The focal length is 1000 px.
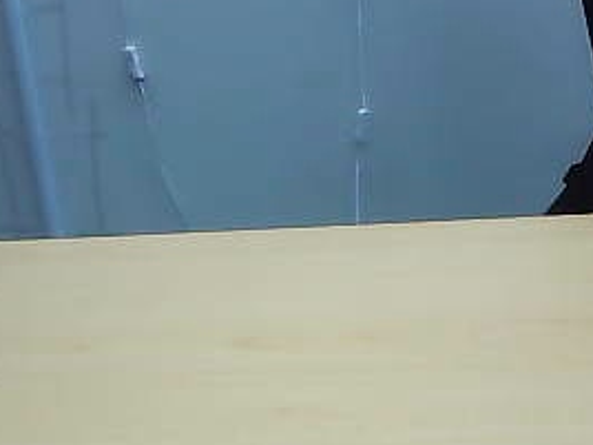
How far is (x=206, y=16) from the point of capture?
6.689ft

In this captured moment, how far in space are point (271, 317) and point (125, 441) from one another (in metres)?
0.157

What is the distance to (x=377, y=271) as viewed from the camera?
676 mm

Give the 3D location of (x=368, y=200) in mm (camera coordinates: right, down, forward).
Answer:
(154, -47, 2163)

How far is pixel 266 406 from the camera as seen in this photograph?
506 millimetres

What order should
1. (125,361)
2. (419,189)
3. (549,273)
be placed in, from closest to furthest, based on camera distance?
(125,361)
(549,273)
(419,189)

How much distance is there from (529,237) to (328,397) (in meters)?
0.270

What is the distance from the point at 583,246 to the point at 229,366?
28.1 cm

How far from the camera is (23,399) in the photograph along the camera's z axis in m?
0.531

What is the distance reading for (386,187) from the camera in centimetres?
215.2

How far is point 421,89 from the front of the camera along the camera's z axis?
2081 millimetres

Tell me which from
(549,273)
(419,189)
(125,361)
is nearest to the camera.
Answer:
(125,361)

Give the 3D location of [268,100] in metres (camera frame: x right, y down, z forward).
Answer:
(-0.056, -0.247, 2.102)

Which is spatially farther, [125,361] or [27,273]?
[27,273]

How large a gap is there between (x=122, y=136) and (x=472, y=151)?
72.6cm

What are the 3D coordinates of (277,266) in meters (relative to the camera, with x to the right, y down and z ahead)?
(-0.013, 0.031, 0.696)

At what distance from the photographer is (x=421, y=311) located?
607 millimetres

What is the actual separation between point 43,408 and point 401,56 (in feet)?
5.377

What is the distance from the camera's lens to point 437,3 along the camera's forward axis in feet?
6.635

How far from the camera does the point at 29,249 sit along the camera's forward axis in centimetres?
76.0

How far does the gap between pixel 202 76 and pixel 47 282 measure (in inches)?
56.35

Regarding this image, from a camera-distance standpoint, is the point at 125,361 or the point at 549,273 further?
the point at 549,273
